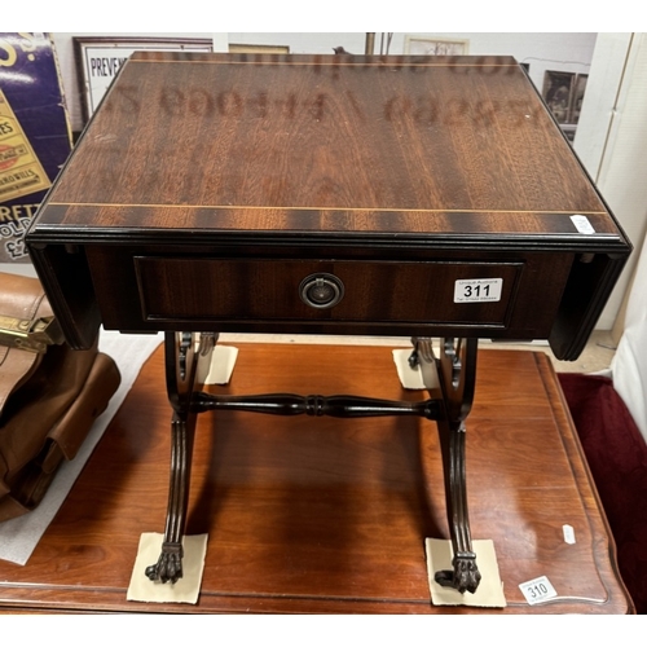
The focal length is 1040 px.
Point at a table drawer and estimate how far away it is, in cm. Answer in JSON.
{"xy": [321, 284], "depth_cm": 90.7}
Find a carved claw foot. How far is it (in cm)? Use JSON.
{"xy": [461, 575], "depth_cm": 111.1}
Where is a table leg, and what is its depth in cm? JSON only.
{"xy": [453, 447], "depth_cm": 117.7}
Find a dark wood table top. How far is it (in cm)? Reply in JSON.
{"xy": [329, 150], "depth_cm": 97.4}
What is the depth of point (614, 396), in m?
1.452
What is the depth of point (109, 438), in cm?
130.3
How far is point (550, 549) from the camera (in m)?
1.178
